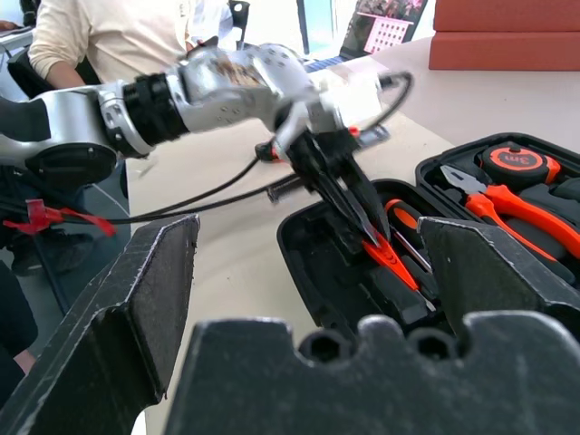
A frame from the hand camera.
I'm wondering how far the person at column 119, row 35 is from pixel column 87, row 112.
Answer: 84.1 cm
Which one is less deep in the scene, the person at column 119, row 35 or pixel column 93, row 123?
Answer: pixel column 93, row 123
What distance is pixel column 226, row 72 from the camera at?
Answer: 30.0 cm
Kindly provide the distance between pixel column 93, row 123 and pixel column 226, row 72.
Answer: 11.9 cm
